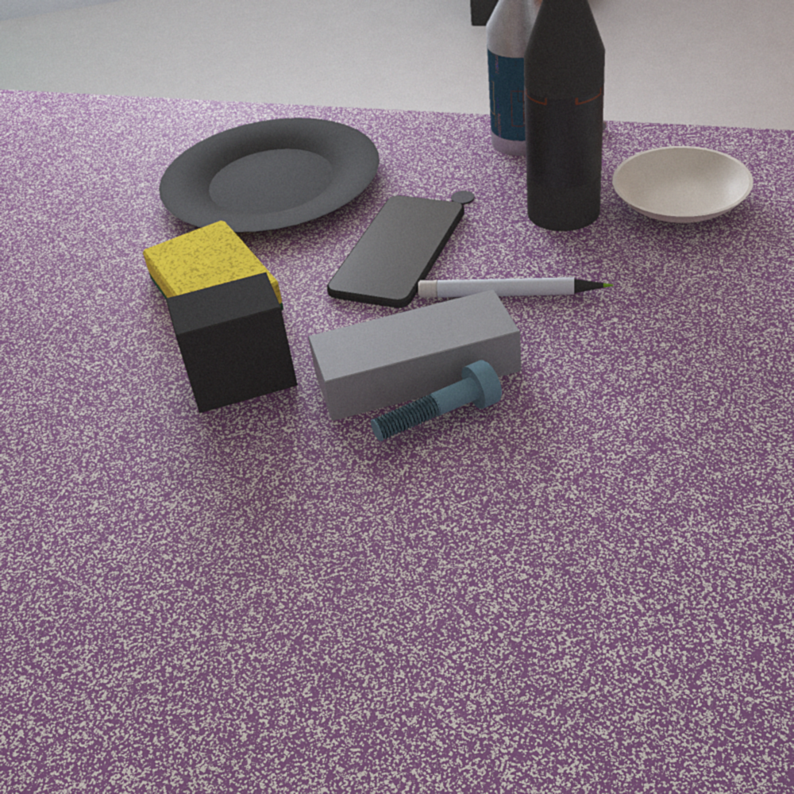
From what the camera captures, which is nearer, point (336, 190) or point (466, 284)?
point (466, 284)

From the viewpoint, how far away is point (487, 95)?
3048 millimetres

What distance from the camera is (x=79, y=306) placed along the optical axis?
841mm

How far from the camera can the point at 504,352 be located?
712 mm

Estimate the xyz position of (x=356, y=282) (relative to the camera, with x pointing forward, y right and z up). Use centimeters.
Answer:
(81.3, -3.1, 8.9)

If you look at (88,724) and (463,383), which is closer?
(88,724)

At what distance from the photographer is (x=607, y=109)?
2910mm

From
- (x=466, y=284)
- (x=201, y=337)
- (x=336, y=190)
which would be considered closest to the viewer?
(x=201, y=337)

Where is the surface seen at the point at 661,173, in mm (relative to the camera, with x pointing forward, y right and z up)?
(887, 223, 189)

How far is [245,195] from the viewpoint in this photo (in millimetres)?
937

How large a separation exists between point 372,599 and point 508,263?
1.099ft

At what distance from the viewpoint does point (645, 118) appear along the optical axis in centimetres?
285.2

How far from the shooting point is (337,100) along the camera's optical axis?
10.247ft

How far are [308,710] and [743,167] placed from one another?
57.0 cm

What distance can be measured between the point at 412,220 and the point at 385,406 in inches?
8.69

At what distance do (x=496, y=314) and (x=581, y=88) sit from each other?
18.9cm

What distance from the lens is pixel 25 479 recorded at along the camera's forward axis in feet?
2.287
